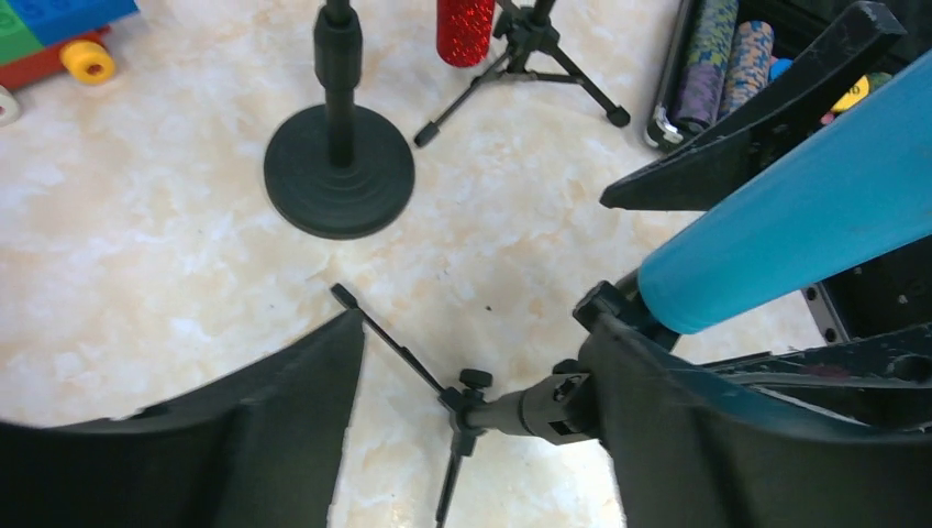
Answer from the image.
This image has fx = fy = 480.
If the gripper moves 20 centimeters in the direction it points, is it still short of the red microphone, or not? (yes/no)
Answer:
yes
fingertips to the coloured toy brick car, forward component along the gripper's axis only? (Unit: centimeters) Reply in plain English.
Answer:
It's 23 centimeters.
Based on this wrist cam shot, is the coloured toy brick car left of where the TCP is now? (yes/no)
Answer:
yes
